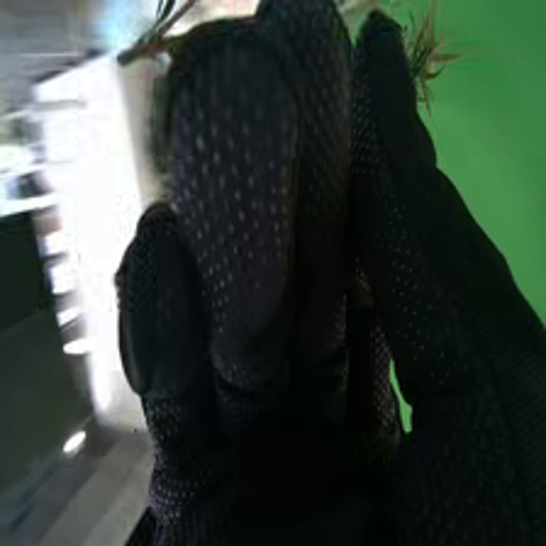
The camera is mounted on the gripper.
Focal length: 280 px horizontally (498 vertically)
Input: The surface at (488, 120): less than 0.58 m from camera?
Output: no
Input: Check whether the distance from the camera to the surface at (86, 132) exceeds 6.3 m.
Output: no
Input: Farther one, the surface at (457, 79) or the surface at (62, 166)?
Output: surface at (62, 166)
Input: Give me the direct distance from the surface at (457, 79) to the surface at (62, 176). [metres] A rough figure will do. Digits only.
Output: 3.5
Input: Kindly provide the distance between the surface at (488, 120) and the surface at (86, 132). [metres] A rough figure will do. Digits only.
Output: 3.3
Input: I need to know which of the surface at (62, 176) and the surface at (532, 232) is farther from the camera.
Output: surface at (62, 176)
